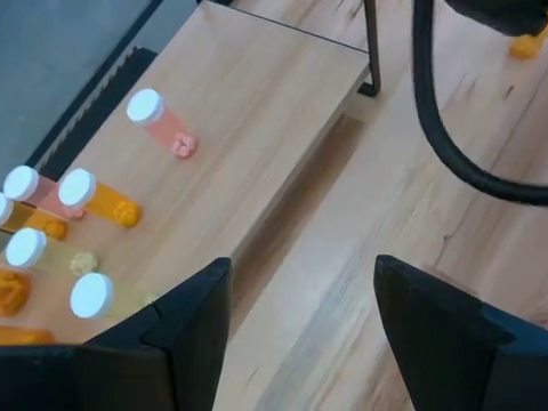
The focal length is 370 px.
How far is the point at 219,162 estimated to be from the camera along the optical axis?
0.299m

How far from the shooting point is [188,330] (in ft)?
0.220

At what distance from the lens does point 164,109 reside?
10.45 inches

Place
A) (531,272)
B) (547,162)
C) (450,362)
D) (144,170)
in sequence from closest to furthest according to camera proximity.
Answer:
(450,362), (531,272), (547,162), (144,170)

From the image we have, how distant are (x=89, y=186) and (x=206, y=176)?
8.7cm

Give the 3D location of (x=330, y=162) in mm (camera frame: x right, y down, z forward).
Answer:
(49, -37, 321)

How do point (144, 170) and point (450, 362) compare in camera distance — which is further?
point (144, 170)

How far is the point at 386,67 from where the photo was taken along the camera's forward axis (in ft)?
1.111

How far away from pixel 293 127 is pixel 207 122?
0.259ft

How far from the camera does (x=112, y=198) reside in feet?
0.901

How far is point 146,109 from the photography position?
25.8cm

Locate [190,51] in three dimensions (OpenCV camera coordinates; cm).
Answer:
(-8.1, -14.8, 35.4)

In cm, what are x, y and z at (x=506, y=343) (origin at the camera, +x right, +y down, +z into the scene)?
(3.7, 2.2, 5.8)

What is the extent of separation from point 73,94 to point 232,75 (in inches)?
71.43

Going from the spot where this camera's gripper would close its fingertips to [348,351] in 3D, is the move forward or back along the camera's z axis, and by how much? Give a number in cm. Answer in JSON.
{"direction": "forward", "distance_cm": 15.4}

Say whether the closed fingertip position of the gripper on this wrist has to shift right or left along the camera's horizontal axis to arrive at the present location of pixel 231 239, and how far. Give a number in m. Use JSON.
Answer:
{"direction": "left", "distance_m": 0.040}

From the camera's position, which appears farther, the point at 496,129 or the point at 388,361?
the point at 496,129

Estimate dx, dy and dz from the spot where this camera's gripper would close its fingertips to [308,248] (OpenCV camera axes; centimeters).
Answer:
(1.9, 1.4, 19.0)

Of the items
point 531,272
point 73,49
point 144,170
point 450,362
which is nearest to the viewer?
point 450,362

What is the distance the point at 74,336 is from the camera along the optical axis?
28.0 centimetres

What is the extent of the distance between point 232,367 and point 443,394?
23.8 centimetres

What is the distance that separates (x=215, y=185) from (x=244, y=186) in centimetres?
2.6

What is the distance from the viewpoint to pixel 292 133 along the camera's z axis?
28.8 cm

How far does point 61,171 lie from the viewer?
5.422 feet

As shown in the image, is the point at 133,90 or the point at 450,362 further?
the point at 133,90

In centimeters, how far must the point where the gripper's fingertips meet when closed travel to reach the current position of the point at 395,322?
3.0

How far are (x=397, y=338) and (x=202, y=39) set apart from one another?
342 millimetres
